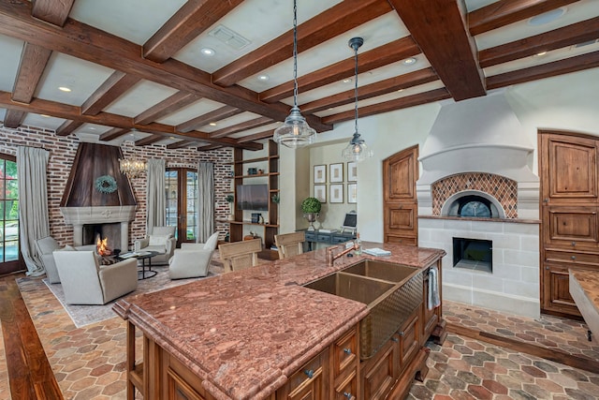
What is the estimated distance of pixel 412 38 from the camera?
2.31m

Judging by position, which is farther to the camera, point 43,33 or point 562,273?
point 562,273

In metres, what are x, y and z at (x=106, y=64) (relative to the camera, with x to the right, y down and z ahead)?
(-1.80, -1.26, 2.51)

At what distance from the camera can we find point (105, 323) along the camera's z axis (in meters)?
3.17

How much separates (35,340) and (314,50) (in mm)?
4089

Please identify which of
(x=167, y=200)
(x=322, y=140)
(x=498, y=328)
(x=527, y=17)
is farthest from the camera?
(x=167, y=200)

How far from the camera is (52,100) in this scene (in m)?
3.83

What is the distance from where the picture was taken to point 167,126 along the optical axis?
5168mm

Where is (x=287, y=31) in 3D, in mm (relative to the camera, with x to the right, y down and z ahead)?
(-100, -1442, 2311)

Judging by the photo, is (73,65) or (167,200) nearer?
(73,65)

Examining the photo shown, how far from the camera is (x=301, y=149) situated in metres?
5.89

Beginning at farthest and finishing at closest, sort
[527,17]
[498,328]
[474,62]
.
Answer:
[498,328]
[474,62]
[527,17]

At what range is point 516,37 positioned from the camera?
2449 mm

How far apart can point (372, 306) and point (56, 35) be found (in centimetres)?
298

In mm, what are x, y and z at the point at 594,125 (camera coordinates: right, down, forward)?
(3268, -818, 2988)

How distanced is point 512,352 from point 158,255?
567 centimetres

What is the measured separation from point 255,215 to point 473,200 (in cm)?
482

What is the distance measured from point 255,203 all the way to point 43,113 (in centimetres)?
420

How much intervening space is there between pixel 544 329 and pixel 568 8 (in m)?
3.16

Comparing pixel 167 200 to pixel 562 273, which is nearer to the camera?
pixel 562 273

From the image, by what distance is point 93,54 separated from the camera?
2.34 meters

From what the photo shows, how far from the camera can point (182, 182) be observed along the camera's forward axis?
7.32 m

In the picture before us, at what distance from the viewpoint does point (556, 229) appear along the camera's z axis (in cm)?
328
